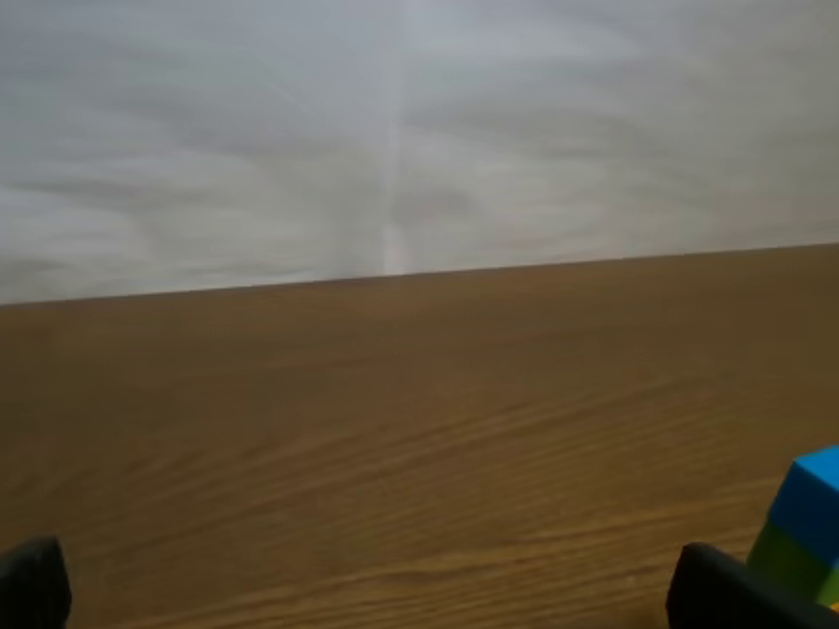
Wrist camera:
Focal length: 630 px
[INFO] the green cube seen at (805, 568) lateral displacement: Right: 0.161 m.
